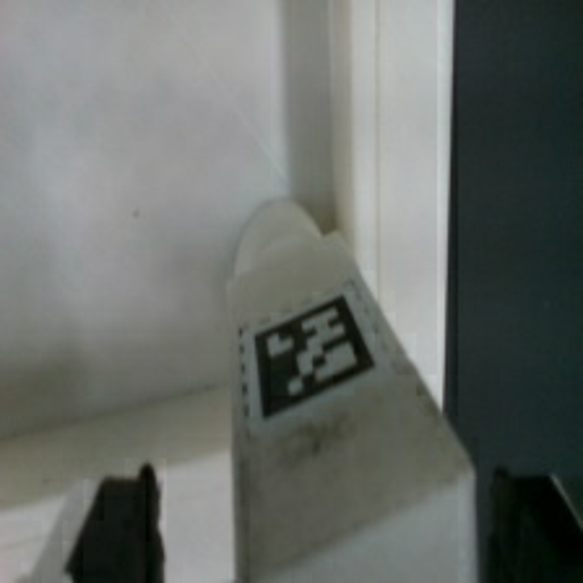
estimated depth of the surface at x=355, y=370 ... 0.07 meters
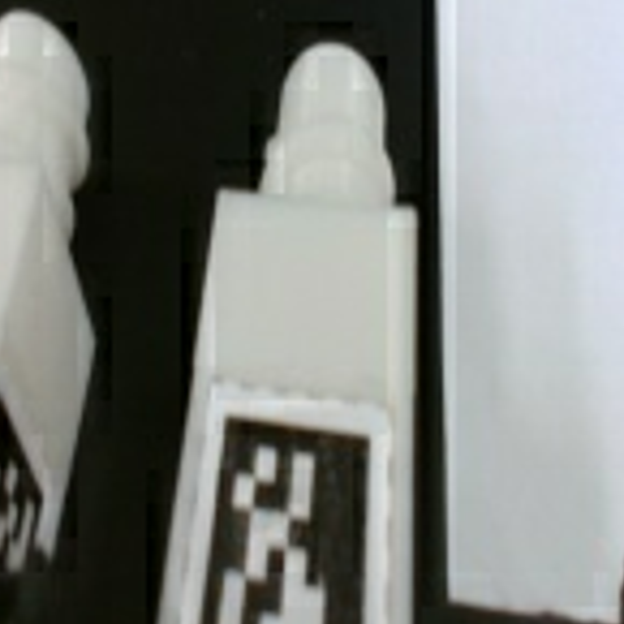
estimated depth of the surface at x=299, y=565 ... 0.08 meters
